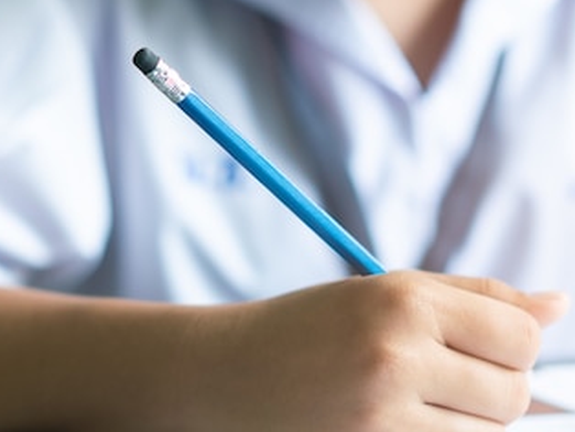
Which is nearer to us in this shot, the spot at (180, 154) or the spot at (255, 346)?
spot at (255, 346)
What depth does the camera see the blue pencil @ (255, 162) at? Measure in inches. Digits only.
30.2
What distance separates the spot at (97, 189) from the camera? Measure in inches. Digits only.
38.0
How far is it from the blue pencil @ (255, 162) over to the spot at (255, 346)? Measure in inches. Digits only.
2.5
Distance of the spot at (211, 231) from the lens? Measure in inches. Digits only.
38.1
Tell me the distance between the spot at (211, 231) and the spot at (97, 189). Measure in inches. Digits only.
1.9
